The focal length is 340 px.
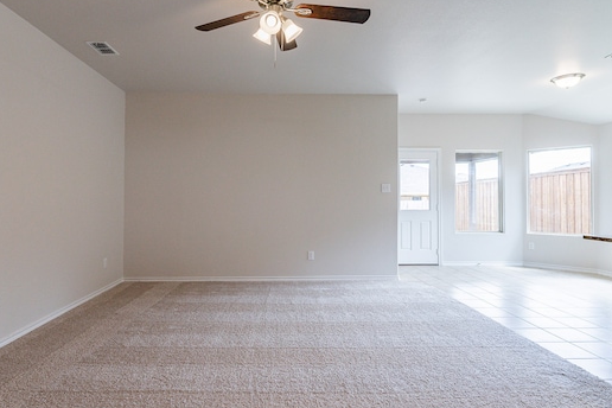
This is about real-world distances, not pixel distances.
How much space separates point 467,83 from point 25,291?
5376 mm

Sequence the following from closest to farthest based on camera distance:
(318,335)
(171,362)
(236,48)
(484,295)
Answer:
(171,362) < (318,335) < (236,48) < (484,295)

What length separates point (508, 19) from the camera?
10.1ft

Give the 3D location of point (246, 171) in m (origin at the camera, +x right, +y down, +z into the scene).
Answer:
(-0.85, -0.45, 4.77)

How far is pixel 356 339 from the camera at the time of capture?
272 cm

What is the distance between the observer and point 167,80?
4.19m

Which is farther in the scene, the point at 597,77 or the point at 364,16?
the point at 597,77

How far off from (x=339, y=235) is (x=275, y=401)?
10.5 feet

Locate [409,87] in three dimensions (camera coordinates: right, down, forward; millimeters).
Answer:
(1352, -1538, 4765)

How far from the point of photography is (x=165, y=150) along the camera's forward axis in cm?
463

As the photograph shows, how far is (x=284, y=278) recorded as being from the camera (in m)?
4.80

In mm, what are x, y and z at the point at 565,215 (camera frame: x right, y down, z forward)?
(4274, 204, 6105)

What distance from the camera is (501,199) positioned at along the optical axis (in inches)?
255

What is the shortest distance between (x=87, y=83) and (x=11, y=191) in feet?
5.53

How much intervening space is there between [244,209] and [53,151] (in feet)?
7.66

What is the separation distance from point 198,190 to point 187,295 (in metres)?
1.49

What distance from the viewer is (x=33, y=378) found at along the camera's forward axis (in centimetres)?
192

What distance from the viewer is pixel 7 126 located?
251 centimetres

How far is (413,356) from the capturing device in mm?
2452

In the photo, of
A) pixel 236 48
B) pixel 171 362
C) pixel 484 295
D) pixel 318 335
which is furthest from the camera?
pixel 484 295

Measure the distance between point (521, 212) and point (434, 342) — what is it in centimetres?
471

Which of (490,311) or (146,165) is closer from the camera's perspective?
(490,311)

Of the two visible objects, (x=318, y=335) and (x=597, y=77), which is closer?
(x=318, y=335)
